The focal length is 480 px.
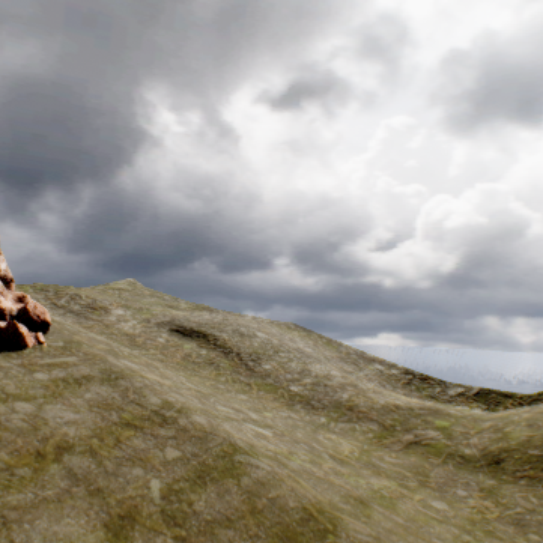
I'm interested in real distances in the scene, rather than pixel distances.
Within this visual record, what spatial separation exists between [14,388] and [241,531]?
352 inches

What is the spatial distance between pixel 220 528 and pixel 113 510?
287 cm

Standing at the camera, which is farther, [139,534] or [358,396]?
[358,396]

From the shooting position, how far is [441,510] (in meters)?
21.8

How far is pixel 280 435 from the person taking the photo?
78.0 feet

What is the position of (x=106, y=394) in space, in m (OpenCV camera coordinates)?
(-6.33, 4.63, 17.94)

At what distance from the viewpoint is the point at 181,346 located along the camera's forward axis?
132 ft

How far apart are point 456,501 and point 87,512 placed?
17.4m

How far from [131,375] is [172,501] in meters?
7.41

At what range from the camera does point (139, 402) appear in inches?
712

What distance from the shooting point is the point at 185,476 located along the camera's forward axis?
14982 millimetres

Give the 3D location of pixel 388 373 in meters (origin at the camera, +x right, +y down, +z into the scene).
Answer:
(12.48, 11.17, 56.84)

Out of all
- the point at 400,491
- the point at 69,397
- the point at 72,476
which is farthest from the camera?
the point at 400,491

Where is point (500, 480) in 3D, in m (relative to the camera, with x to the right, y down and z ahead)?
(10.82, 10.04, 26.07)

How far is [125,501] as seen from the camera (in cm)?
1323

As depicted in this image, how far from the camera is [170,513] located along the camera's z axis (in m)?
13.4

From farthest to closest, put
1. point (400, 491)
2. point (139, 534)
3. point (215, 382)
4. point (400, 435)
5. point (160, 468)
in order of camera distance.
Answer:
point (215, 382) > point (400, 435) > point (400, 491) > point (160, 468) > point (139, 534)

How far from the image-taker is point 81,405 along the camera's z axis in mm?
16679

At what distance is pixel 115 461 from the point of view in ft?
47.8

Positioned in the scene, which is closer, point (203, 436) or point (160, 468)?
point (160, 468)

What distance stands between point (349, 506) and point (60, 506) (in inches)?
379

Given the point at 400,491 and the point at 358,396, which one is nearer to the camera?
the point at 400,491

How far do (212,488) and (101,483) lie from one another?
328cm
